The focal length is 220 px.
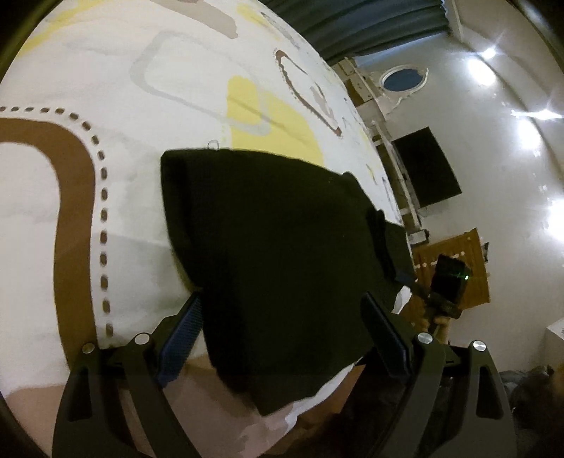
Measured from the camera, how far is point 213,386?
8.9cm

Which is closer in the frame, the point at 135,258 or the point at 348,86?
the point at 135,258

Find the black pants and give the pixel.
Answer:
(274, 247)

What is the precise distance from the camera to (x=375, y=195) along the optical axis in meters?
0.612

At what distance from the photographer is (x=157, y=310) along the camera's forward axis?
0.272 feet

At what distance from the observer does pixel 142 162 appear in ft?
0.312

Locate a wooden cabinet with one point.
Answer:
[478,267]

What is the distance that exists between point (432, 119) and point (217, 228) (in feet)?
9.955

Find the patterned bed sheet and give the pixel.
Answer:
(105, 105)

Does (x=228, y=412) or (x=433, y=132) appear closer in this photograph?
(x=228, y=412)

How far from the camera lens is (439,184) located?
5.734ft

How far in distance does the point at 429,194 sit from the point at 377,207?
175.6 cm

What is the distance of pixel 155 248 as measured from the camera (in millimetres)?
91

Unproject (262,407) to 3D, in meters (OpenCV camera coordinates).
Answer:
(-0.013, 0.097, 0.094)

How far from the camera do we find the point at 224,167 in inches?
4.71

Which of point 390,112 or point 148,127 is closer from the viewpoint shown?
point 148,127

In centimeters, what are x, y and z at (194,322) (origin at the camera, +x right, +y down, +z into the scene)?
(-4.2, 4.0, 8.7)

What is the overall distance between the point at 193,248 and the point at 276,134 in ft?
0.602

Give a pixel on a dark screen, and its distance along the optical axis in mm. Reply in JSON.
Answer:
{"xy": [426, 165], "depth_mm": 1857}

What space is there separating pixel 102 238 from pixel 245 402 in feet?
0.385

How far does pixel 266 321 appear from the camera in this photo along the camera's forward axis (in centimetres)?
11.9
